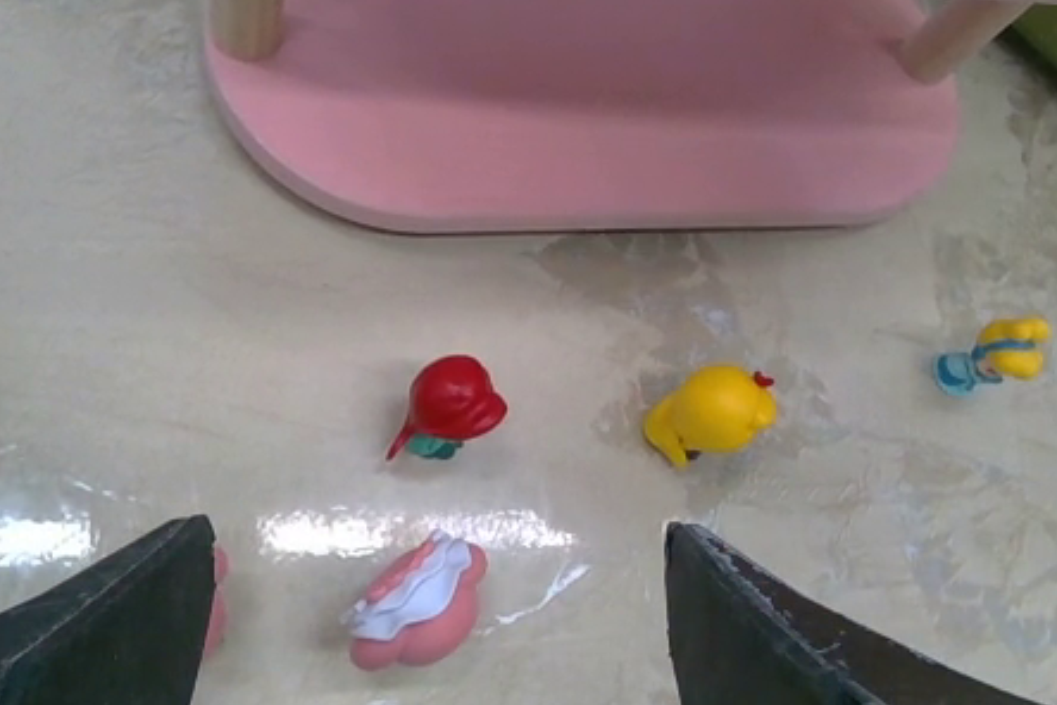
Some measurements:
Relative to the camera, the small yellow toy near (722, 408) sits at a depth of 14.8 in.
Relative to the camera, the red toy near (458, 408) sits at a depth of 13.8 in.
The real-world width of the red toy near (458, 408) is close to 1.2 in.
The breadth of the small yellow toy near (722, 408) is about 1.4 in.
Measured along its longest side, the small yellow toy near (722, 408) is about 2.2 in.
